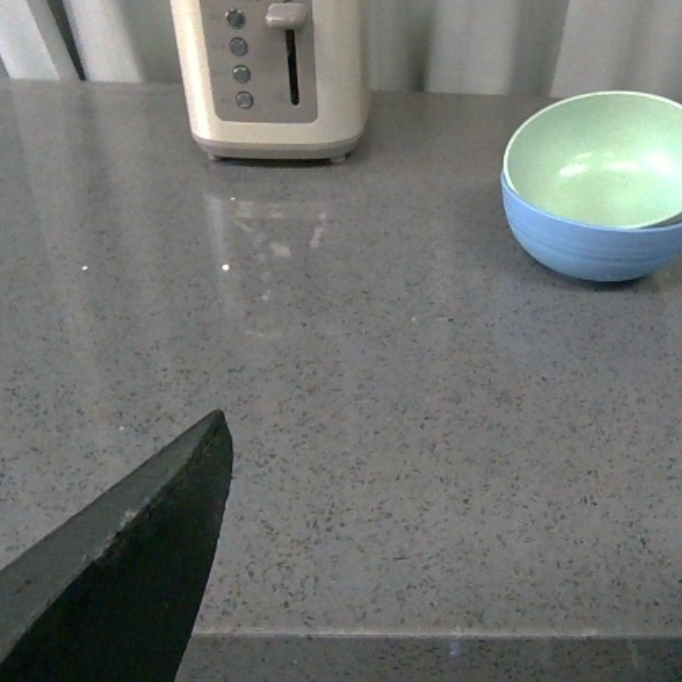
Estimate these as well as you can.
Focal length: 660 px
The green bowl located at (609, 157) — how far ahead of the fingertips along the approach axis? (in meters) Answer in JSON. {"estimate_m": 0.369}
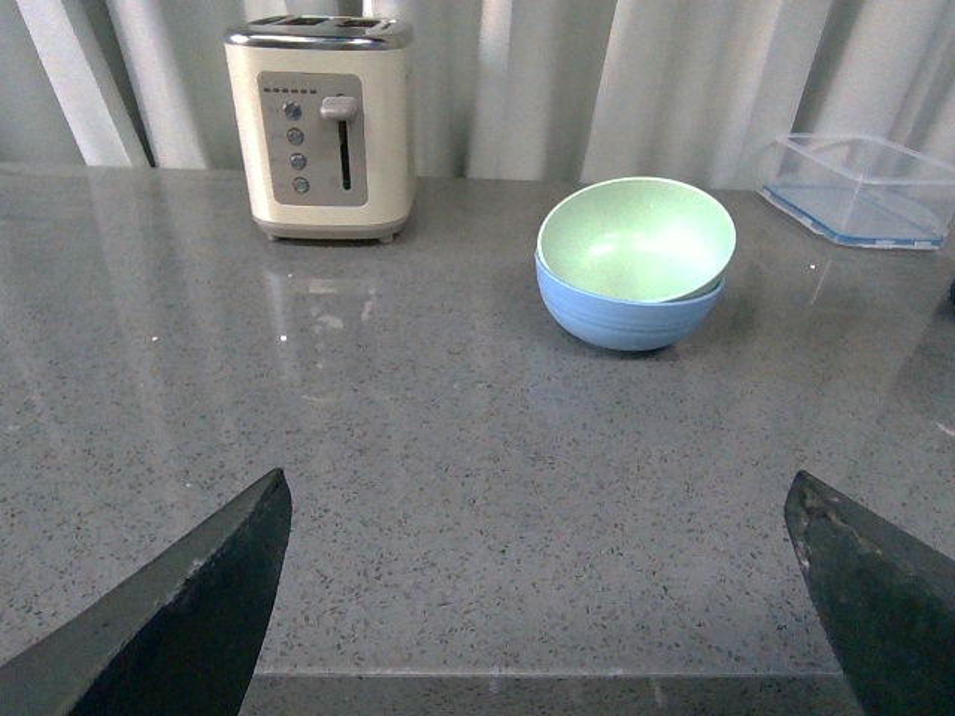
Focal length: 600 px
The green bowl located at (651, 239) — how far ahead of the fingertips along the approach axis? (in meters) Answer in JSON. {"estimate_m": 0.365}
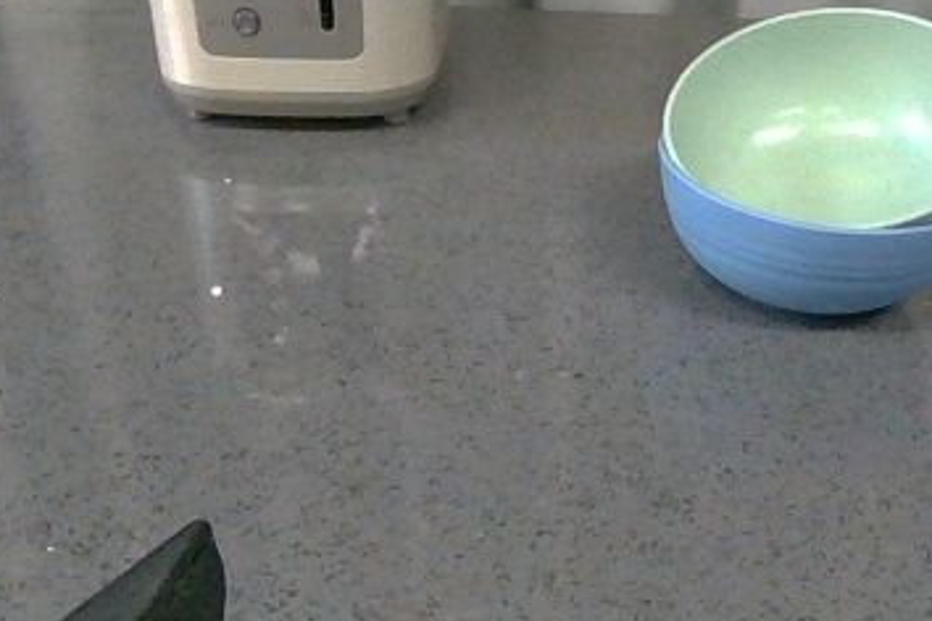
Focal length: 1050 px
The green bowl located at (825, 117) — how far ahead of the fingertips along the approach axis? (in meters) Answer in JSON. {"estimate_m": 0.369}
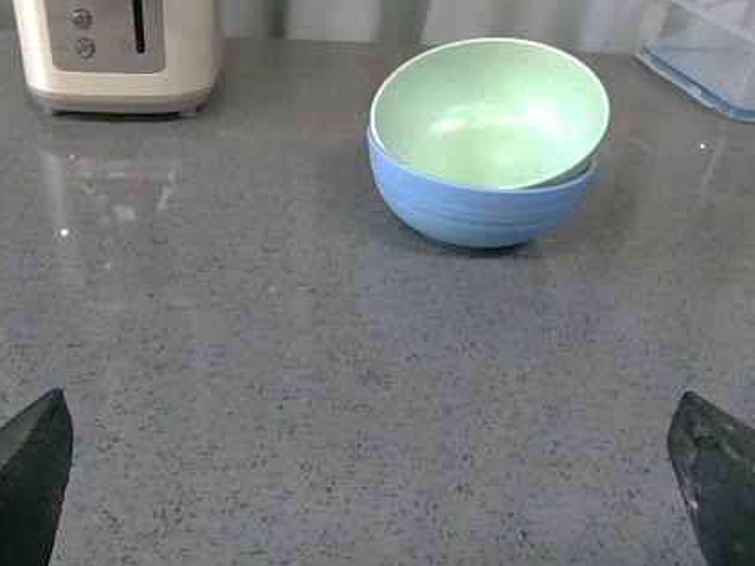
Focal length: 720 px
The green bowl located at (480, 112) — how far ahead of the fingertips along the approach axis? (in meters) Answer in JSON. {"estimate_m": 0.370}
